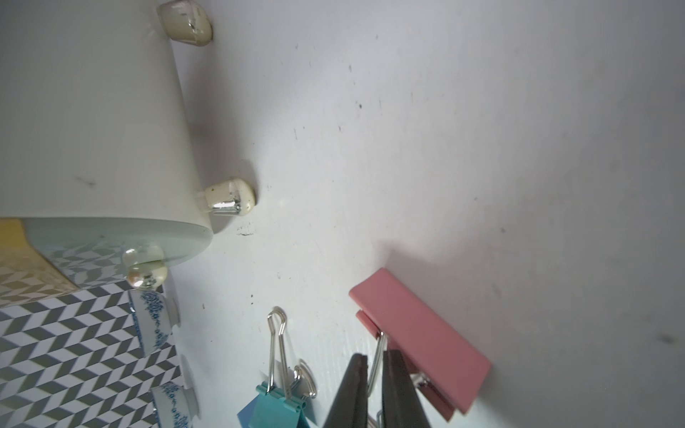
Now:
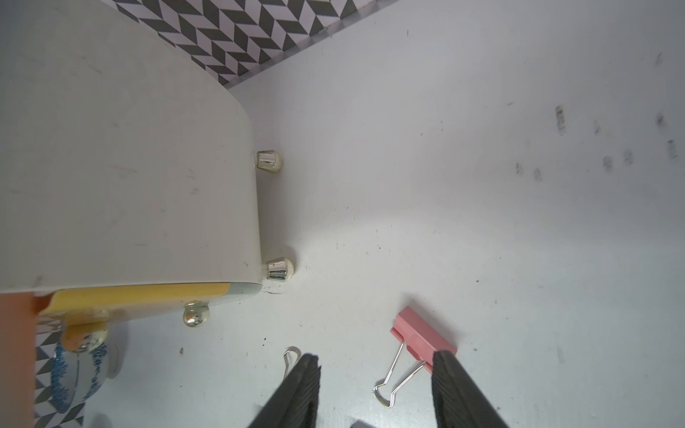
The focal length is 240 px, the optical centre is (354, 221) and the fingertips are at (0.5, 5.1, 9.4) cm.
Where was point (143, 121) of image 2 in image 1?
out of view
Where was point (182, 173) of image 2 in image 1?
out of view
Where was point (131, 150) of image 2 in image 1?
out of view
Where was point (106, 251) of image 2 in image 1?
out of view
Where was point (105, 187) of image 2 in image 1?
out of view
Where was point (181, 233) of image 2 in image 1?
out of view
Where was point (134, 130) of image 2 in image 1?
out of view
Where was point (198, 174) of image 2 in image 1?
out of view
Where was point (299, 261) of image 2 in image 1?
[259, 179]
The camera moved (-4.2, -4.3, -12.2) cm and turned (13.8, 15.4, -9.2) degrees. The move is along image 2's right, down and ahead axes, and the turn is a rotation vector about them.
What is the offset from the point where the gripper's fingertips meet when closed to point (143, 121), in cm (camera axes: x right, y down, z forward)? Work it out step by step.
Same point in image 1: out of view, so can't triangulate
Depth by eye ≈ 14.2 cm
Right of the camera ≈ -12.6 cm
Down from the camera ≈ -5.6 cm
Offset = (right, down, depth) − fingertips = (-12.6, -5.6, 14.2) − (0.5, 5.1, 9.4) = (-13.1, -10.7, 4.8) cm
Between the fingers? no
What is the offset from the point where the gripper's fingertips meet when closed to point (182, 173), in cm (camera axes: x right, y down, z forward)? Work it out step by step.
Same point in image 1: out of view, so can't triangulate
Depth by eye ≈ 15.6 cm
Right of the camera ≈ -11.3 cm
Down from the camera ≈ -2.9 cm
Offset = (right, down, depth) − fingertips = (-11.3, -2.9, 15.6) − (0.5, 5.1, 9.4) = (-11.8, -8.0, 6.2) cm
Between the fingers? no
